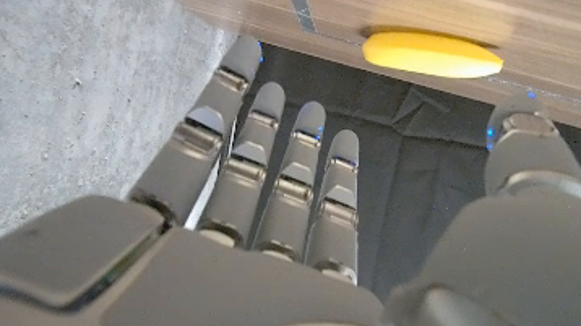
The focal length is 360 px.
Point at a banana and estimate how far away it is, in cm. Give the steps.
Position in the image: (430, 52)
Endpoints: (364, 44), (502, 65)
Size in pixels = sqrt((502 - 364)^2 + (65 - 44)^2) = 140 px
True size ≈ 13.8 cm
Distance from the camera = focal length * true size / size in pixels = 360 * 13.8 / 140 = 35.5 cm
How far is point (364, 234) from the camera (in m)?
0.826
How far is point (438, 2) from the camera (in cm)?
26.8
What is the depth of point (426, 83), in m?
0.695
